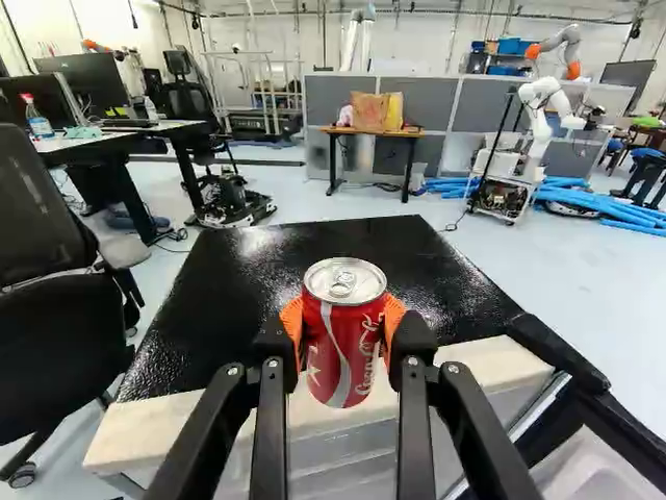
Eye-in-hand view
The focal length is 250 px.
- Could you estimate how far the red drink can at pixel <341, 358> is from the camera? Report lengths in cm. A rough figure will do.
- It's roughly 16 centimetres from the lens.
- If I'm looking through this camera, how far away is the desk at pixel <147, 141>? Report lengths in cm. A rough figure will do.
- It's 163 centimetres away.
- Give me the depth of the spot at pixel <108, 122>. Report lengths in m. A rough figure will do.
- Looks like 1.70 metres.
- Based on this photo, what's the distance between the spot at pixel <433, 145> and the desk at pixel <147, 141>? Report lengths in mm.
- I get 2784 millimetres.
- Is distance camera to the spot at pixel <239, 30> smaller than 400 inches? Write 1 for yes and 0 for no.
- 1
